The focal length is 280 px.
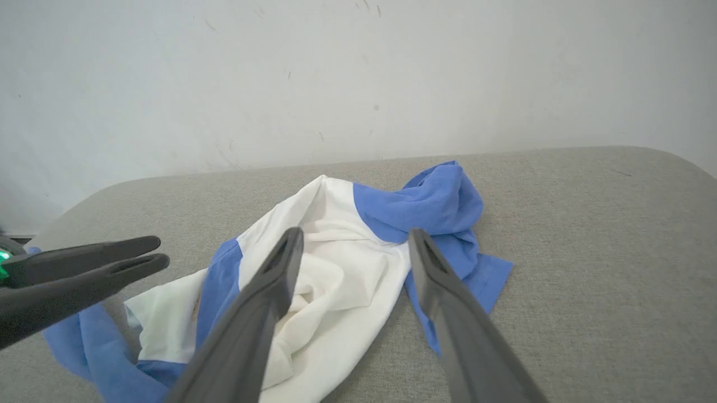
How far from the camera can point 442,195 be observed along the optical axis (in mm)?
242

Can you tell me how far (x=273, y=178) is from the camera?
1.486 feet

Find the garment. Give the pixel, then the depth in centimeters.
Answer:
(336,269), 23.2 centimeters

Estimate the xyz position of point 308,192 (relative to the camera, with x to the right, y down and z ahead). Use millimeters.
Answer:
(-53, -8, 302)

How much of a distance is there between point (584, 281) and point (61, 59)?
38.53 inches

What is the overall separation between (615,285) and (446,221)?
14.1cm

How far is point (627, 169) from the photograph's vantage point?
13.25 inches

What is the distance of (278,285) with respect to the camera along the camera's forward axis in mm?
81

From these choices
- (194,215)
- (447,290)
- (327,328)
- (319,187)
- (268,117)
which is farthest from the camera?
(268,117)

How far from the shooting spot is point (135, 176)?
0.78 metres

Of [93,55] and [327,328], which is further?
[93,55]

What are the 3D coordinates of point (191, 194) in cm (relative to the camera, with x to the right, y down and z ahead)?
(-27.4, -1.0, 45.6)

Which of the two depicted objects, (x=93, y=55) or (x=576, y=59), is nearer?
(x=576, y=59)

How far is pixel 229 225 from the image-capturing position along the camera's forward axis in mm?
354

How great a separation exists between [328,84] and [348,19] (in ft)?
0.37

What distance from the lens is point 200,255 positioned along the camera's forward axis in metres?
0.32

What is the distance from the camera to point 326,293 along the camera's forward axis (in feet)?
0.72

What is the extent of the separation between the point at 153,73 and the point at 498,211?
685 millimetres
